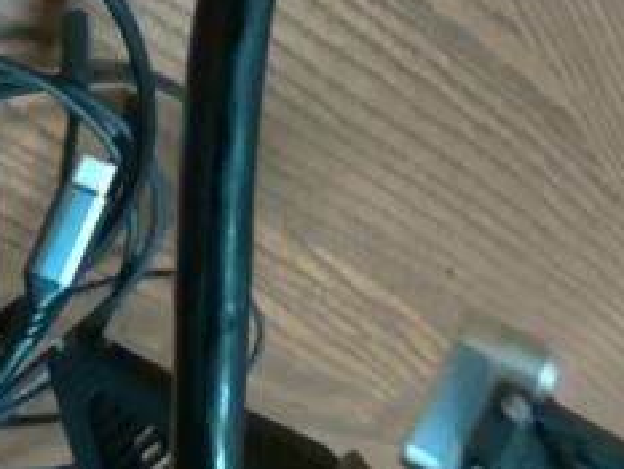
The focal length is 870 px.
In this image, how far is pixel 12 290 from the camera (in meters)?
0.285

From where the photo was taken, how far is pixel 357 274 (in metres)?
0.407

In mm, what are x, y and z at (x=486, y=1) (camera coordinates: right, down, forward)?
(65, -89, 348)

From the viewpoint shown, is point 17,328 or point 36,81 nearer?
point 36,81

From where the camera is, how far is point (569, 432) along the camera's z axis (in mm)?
207

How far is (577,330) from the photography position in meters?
0.607

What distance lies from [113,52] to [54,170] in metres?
0.041

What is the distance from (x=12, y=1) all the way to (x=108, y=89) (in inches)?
1.63

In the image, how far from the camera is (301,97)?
317mm

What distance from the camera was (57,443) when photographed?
347 millimetres

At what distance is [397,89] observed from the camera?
34.6cm

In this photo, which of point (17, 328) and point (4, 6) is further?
point (17, 328)

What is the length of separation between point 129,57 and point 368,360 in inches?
9.92

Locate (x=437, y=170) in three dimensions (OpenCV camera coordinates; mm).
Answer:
(54, -28, 395)

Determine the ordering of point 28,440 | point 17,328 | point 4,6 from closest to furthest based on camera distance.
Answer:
point 4,6 → point 17,328 → point 28,440

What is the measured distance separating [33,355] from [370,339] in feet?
0.652

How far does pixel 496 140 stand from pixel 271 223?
12.3 centimetres

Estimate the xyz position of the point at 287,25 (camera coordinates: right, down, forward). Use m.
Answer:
(-0.009, -0.069, 0.293)

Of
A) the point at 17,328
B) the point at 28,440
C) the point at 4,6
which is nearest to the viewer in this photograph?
the point at 4,6

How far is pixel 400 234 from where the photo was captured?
409mm

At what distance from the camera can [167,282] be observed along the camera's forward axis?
33.0 centimetres

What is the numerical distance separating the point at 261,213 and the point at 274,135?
35 millimetres
